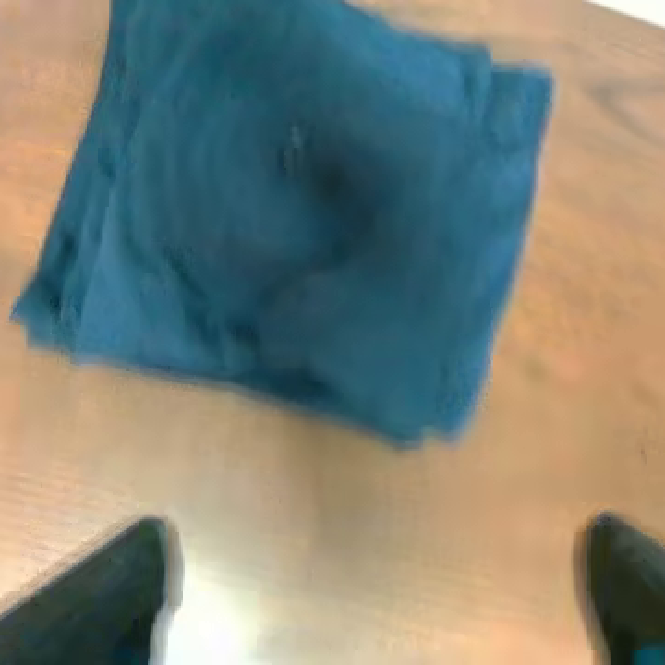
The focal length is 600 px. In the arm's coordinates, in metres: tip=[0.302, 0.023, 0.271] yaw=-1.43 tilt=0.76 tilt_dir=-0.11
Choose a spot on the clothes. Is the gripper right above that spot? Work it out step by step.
Clothes: at (292, 220)
Going straight down, the gripper lands at: (268, 515)
Offset right in the picture ~ -0.001 m
Offset up in the picture ~ 0.151 m
Picture right, in the arm's axes = (cos(yaw), sin(yaw)) = (cos(-1.43), sin(-1.43)) = (0.140, -0.990)
Picture up, in the arm's axes = (-sin(yaw), cos(yaw)) = (0.990, 0.140)
Move = offset right * picture right + offset up * picture up = -0.001 * (0.140, -0.990) + 0.151 * (0.990, 0.140) = (0.149, 0.022) m
Target = tip + move = (0.302, 0.023) + (0.149, 0.022) = (0.451, 0.045) m
Length of the move = sqrt(0.149**2 + 0.022**2) = 0.151 m
Lined up (within 0.02 m)? 0.151 >= 0.02, so no
